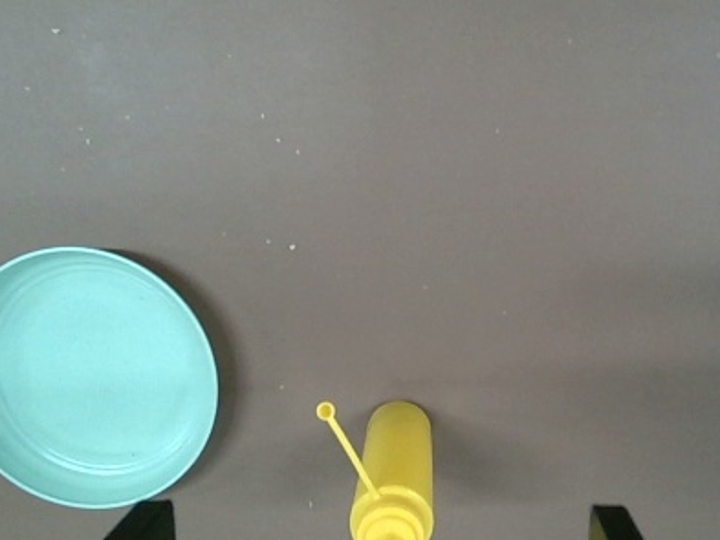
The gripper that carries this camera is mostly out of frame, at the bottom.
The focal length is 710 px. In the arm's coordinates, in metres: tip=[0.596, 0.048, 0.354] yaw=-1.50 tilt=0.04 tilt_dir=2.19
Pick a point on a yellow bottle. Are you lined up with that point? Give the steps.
Yellow bottle: at (392, 493)
Going straight down, the gripper lands at: (435, 277)
Error right in the picture: about -0.021 m
Error up in the picture: about -0.101 m
Picture right, in the arm's axes = (cos(yaw), sin(yaw)) = (cos(-1.50), sin(-1.50)) = (0.071, -0.997)
Picture up, in the arm's axes = (-sin(yaw), cos(yaw)) = (0.997, 0.071)
Move = error right * picture right + error up * picture up = -0.021 * (0.071, -0.997) + (-0.101) * (0.997, 0.071) = (-0.102, 0.014) m
Target = tip + move = (0.596, 0.048) + (-0.102, 0.014) = (0.494, 0.062) m
Length of the move = sqrt((-0.102)^2 + 0.014^2) = 0.103 m
Lined up (within 0.02 m)? 0.103 >= 0.02, so no
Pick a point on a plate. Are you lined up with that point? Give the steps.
Plate: at (79, 361)
Going straight down, the gripper lands at: (435, 277)
Error right in the picture: about -0.268 m
Error up in the picture: about -0.062 m
Picture right, in the arm's axes = (cos(yaw), sin(yaw)) = (cos(-1.50), sin(-1.50)) = (0.071, -0.997)
Picture up, in the arm's axes = (-sin(yaw), cos(yaw)) = (0.997, 0.071)
Move = error right * picture right + error up * picture up = -0.268 * (0.071, -0.997) + (-0.062) * (0.997, 0.071) = (-0.081, 0.263) m
Target = tip + move = (0.596, 0.048) + (-0.081, 0.263) = (0.515, 0.311) m
Length of the move = sqrt((-0.081)^2 + 0.263^2) = 0.275 m
Lined up (within 0.02 m)? 0.275 >= 0.02, so no
